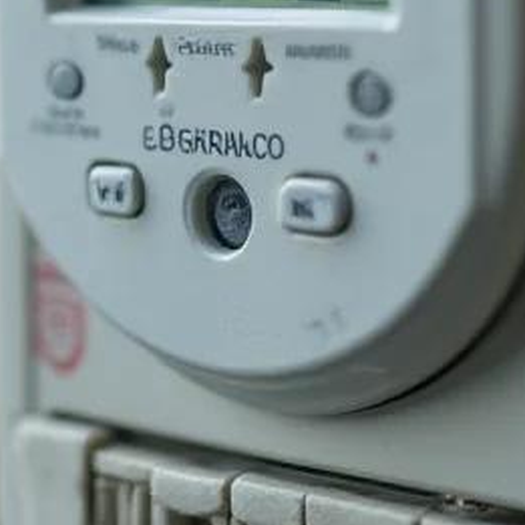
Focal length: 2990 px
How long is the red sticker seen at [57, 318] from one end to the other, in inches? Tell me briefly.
I'd guess 0.9 inches.

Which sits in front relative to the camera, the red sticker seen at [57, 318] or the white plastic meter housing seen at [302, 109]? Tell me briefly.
The white plastic meter housing, it seems.

